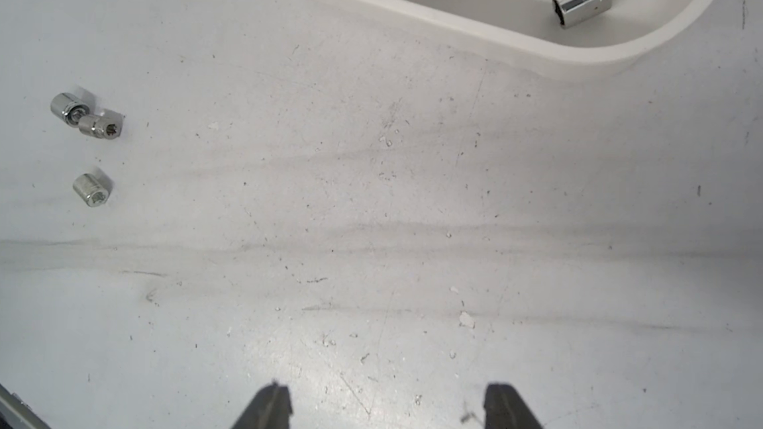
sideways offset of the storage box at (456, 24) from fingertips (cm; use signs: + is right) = 3
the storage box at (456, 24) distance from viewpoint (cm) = 20
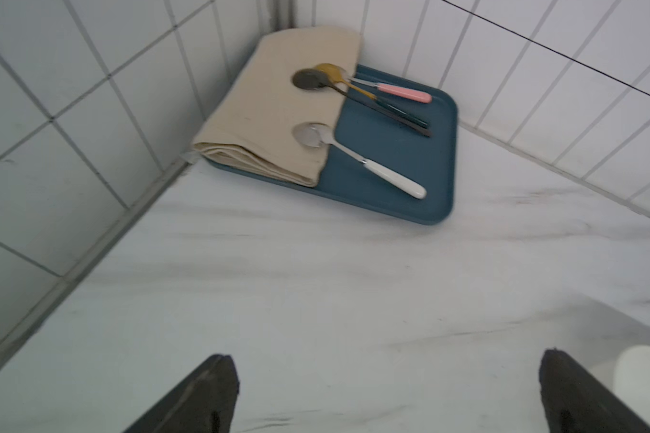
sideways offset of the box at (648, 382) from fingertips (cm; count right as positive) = 29
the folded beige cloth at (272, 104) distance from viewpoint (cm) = 41
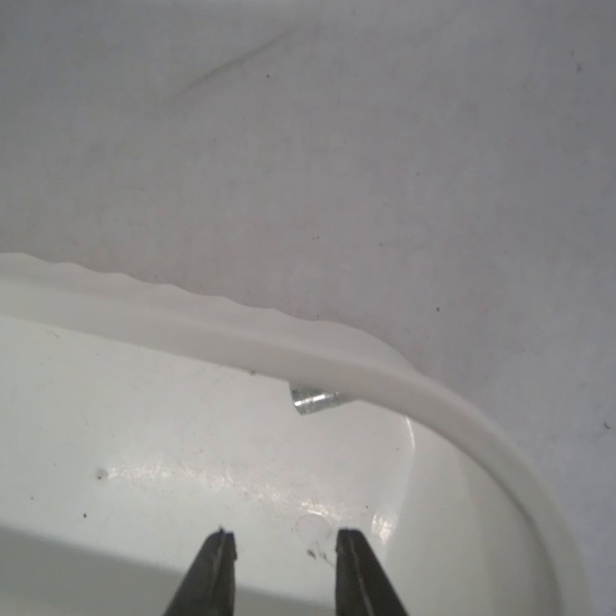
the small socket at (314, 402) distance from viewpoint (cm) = 13
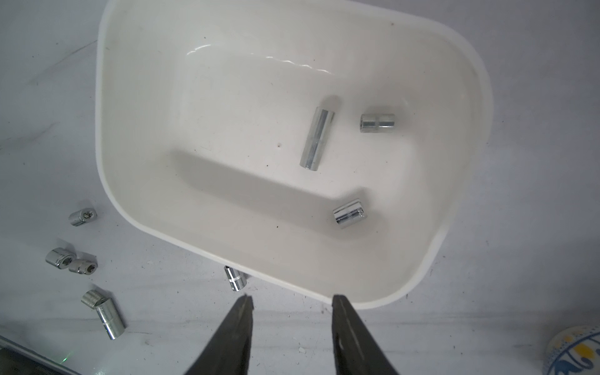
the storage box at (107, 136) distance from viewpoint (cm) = 16
